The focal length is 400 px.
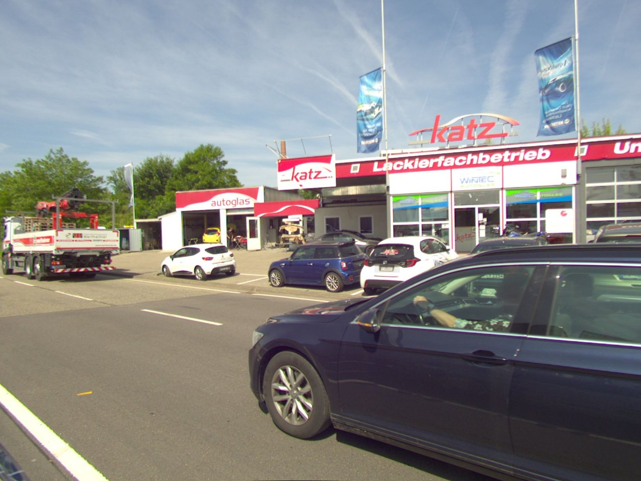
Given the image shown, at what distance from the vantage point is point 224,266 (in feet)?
53.3

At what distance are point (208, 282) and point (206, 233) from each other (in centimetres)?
1943

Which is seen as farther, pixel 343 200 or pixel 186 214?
pixel 186 214

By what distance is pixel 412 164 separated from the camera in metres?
18.4

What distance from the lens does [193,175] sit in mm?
43894

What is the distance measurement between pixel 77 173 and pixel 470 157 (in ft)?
156

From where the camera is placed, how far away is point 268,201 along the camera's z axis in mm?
31814

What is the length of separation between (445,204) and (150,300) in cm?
1304

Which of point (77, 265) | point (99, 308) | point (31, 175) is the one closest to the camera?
point (99, 308)

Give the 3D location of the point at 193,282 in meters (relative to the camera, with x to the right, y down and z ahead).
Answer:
(-4.83, 1.55, 14.95)

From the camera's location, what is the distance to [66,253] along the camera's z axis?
14446mm

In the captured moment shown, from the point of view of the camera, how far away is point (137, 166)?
144ft

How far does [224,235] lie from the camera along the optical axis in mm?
31905

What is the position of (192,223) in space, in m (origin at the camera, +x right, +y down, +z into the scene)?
(-12.31, -1.56, 37.86)

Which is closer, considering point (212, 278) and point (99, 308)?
point (99, 308)

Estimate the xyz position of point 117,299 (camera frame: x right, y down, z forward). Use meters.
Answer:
(-5.93, 1.67, 11.41)

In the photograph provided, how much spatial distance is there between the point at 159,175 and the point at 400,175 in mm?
34461

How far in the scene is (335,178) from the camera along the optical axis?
19458mm

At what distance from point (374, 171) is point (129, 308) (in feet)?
41.6

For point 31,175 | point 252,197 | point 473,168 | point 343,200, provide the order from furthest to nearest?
point 31,175 → point 252,197 → point 343,200 → point 473,168

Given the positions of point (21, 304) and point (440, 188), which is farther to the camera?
point (440, 188)

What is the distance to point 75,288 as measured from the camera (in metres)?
14.3

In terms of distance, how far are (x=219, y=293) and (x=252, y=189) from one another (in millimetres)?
19439
